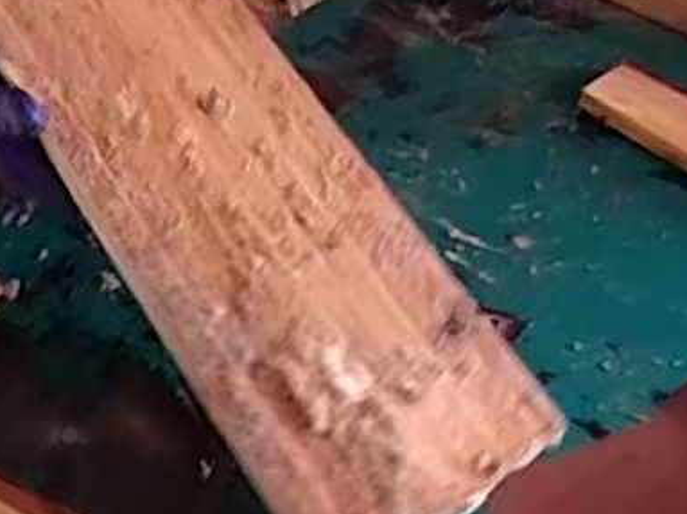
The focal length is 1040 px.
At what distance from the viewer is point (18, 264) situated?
77.2cm

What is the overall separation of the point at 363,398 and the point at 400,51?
19.14 inches

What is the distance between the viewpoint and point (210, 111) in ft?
2.080

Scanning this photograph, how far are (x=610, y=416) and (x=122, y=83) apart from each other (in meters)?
0.372

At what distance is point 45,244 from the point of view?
787 mm

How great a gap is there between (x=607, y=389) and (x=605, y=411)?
1.9 centimetres

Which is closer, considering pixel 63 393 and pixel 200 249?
pixel 200 249

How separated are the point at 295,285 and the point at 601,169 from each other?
35.2cm

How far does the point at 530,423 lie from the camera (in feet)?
1.909

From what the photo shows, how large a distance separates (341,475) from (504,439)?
94mm

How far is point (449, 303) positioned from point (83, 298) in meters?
0.288

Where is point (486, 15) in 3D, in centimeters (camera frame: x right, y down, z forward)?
(13.6, -23.1, 102.1)

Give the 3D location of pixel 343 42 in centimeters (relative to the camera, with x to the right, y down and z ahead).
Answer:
(-0.1, -20.0, 98.1)

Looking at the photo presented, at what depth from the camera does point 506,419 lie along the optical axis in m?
0.581

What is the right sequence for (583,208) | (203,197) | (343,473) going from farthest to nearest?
1. (583,208)
2. (203,197)
3. (343,473)

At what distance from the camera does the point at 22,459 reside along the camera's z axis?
648 mm

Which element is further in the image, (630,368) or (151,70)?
(630,368)

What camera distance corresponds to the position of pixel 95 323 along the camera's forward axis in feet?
2.395

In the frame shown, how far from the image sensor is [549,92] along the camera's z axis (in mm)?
944

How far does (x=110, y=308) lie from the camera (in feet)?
2.423

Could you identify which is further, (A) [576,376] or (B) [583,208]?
(B) [583,208]

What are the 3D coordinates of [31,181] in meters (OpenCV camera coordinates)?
(-0.206, -0.050, 0.674)

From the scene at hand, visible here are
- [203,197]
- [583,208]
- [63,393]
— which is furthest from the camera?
[583,208]
